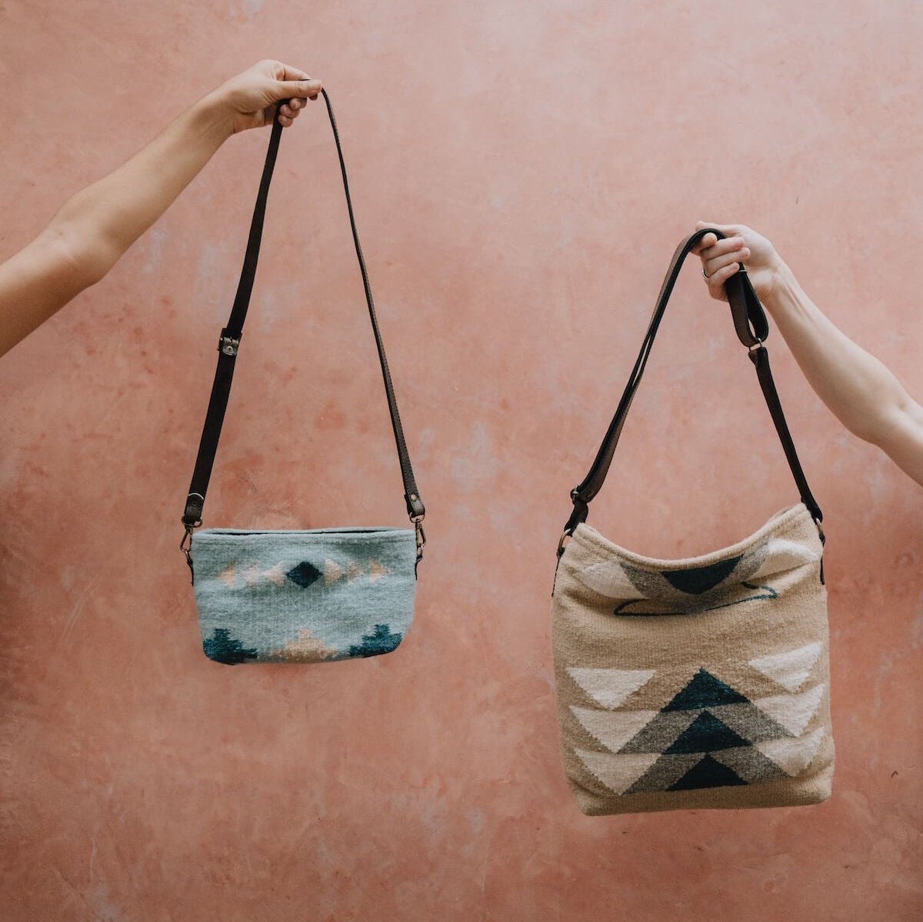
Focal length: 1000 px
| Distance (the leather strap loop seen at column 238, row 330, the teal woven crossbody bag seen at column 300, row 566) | 0.268 m |
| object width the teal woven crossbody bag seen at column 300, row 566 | 0.248 m |
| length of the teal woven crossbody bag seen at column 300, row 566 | 0.560 m |
